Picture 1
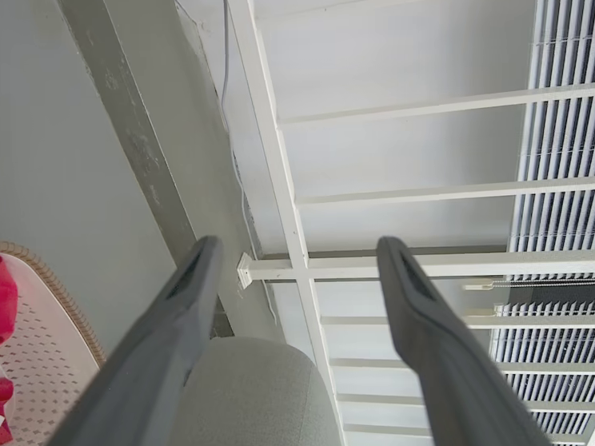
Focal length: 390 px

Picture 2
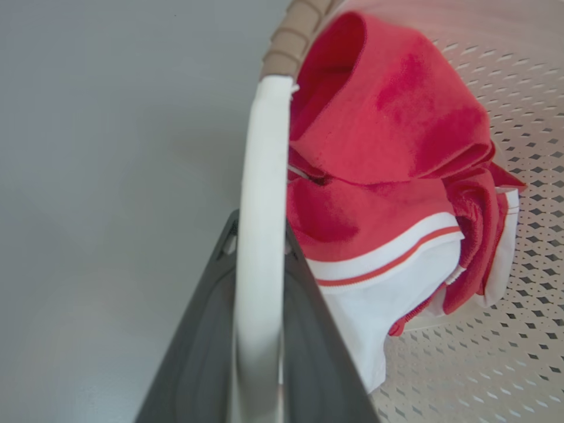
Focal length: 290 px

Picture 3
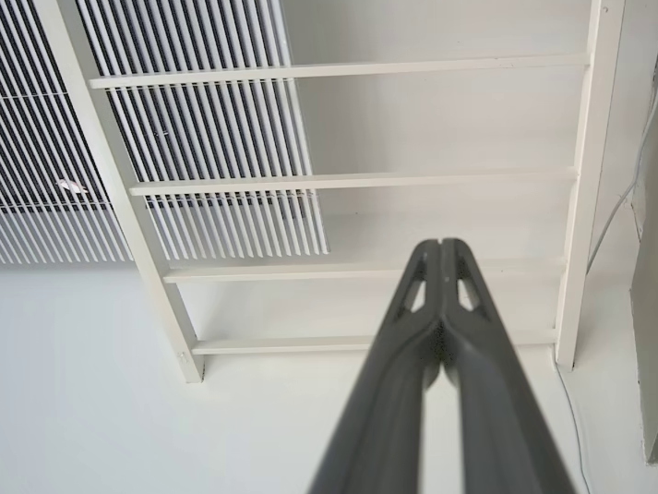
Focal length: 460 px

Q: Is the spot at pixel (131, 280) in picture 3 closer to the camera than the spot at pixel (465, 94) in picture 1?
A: no
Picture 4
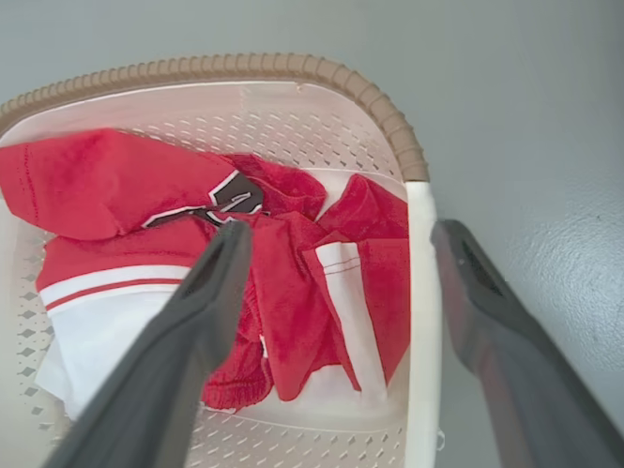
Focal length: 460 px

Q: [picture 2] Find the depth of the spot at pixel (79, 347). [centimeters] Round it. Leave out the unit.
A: 22
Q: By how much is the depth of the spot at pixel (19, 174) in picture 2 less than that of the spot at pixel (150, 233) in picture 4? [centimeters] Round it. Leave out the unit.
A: 8
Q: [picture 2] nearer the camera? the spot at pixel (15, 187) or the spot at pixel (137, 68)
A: spot at pixel (15, 187)
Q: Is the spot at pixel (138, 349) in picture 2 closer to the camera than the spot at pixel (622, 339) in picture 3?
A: yes
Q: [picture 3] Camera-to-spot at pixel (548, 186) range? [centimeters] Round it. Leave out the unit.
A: 95
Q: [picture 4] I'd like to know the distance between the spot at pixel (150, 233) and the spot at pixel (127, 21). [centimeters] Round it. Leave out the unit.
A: 27
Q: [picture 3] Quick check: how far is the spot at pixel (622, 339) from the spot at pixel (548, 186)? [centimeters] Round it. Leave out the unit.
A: 38
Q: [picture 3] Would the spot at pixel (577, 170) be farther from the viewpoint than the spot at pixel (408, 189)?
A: no
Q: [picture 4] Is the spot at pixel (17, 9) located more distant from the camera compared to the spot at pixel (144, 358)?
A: yes
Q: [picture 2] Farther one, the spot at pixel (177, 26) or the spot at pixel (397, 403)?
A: spot at pixel (177, 26)
